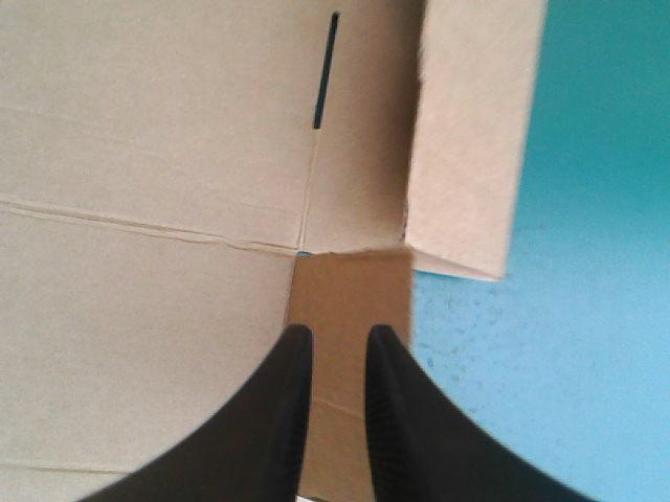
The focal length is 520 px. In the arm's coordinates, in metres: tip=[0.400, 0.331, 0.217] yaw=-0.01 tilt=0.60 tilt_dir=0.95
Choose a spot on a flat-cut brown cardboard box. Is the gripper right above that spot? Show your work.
Flat-cut brown cardboard box: pixel (171, 177)
Where the gripper would land: (229, 321)
Error right in the image ≈ -0.031 m
Error up in the image ≈ 0.071 m
Image right, in the arm's axes = (cos(yaw), sin(yaw)) = (cos(-0.01), sin(-0.01)) = (1.000, -0.010)
Image up, in the arm's axes = (-sin(yaw), cos(yaw)) = (0.010, 1.000)
Move = error right × image right + error up × image up = -0.031 × (1.000, -0.010) + 0.071 × (0.010, 1.000) = (-0.030, 0.071) m
Target = tip + move = (0.400, 0.331) + (-0.030, 0.071) = (0.370, 0.402) m
Length of the move = √((-0.030)² + 0.071²) = 0.077 m
Lined up (within 0.02 m)? 0.077 ≥ 0.02, so no
